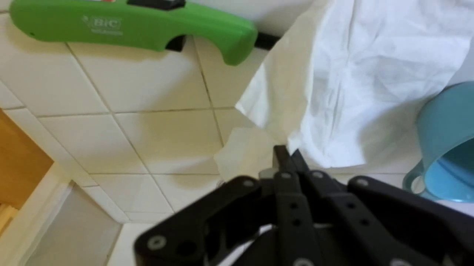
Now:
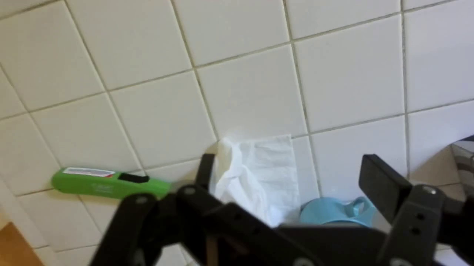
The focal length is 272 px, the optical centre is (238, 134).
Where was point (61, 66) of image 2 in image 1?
out of view
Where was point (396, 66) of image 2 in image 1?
out of view
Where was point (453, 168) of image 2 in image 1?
out of view
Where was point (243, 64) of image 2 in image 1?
out of view
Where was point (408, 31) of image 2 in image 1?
out of view
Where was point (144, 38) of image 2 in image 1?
out of view
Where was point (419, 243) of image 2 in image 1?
on the gripper
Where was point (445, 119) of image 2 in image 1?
out of view
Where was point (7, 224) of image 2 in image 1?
out of view
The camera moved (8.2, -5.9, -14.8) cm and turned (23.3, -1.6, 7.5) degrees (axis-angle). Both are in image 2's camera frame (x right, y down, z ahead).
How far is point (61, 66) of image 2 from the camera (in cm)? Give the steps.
Match in image 1: out of view, so can't triangulate
Depth by eye ≈ 31.8 cm
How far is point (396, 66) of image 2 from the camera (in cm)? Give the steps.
Match in image 1: out of view, so can't triangulate
Depth by eye ≈ 29.7 cm
